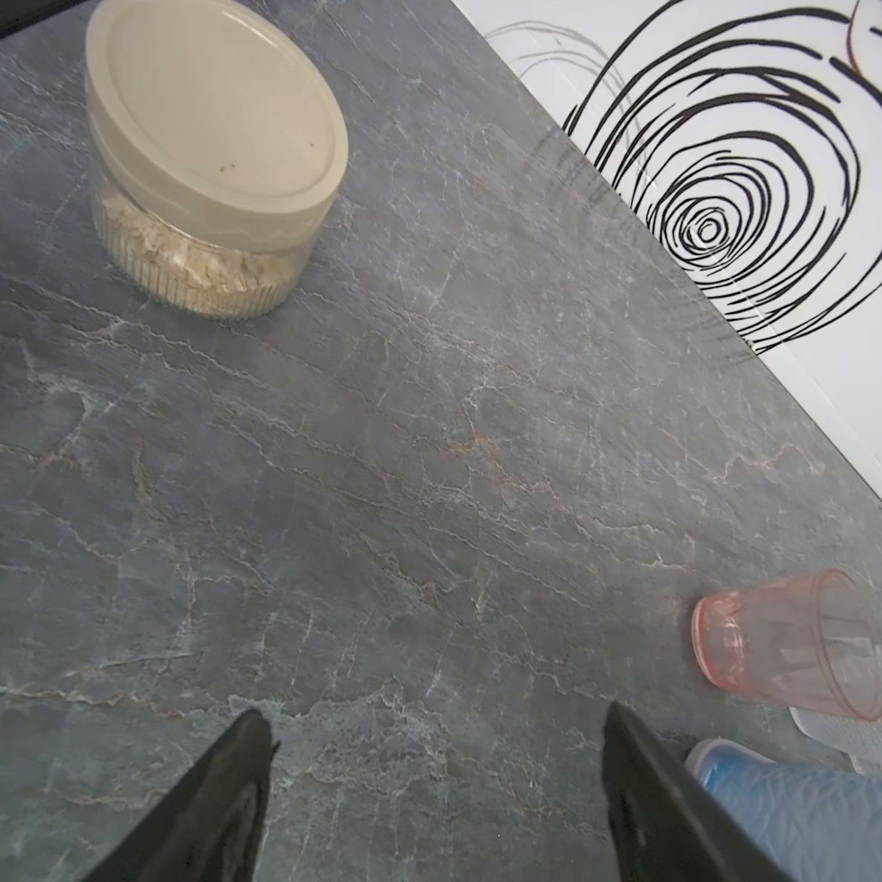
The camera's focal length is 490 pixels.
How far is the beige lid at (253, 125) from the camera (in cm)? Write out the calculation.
Real size ≈ 7.9 cm
Edges: (90, 125), (344, 125)
Size in the image = 344 − 90 = 254 px
Depth = focal length × real size ÷ size in the image = 490 × 7.9 ÷ 254 = 15.2 cm
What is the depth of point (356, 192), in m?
0.275
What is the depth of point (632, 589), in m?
0.305
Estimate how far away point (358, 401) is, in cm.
24.0
